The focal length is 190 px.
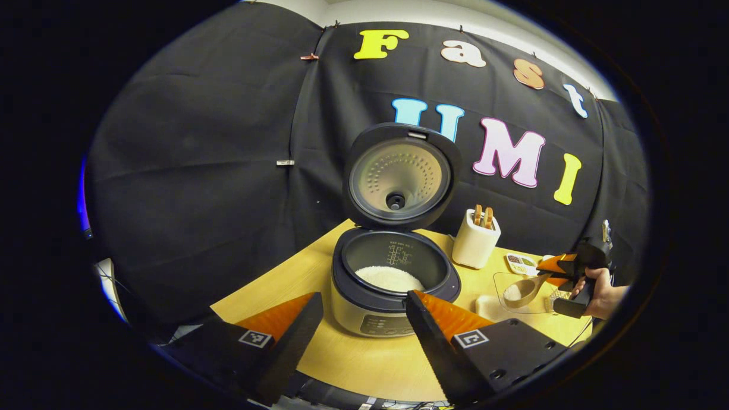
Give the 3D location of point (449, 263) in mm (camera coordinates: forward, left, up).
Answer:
(328, -166, -129)

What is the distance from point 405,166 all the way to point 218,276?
917mm

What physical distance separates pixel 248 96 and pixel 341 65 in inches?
21.69

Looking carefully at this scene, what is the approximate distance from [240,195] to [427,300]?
84.7cm

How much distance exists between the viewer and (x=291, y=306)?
11.0cm

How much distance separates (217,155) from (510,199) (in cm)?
127.9

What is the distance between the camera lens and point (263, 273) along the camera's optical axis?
2.944 feet

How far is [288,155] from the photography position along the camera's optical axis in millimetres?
922

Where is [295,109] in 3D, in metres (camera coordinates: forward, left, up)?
(0.862, 0.372, 0.586)

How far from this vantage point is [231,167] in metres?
0.63

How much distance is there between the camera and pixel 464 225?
57.3cm

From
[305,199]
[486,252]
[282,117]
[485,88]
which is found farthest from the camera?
[305,199]

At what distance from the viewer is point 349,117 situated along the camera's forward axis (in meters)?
0.85

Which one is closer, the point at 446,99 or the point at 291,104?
the point at 446,99

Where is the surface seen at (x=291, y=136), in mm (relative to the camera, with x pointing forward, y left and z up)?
(905, 389, 413)

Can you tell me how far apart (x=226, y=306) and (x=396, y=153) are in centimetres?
50.8

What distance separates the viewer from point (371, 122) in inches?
33.29

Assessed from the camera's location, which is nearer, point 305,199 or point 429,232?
point 429,232

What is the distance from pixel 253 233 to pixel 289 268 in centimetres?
48.8

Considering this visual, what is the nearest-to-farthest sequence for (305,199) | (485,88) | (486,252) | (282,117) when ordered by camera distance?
(486,252) < (485,88) < (282,117) < (305,199)

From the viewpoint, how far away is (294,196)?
1005mm

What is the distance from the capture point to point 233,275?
2.321 feet

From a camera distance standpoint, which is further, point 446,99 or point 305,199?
point 305,199
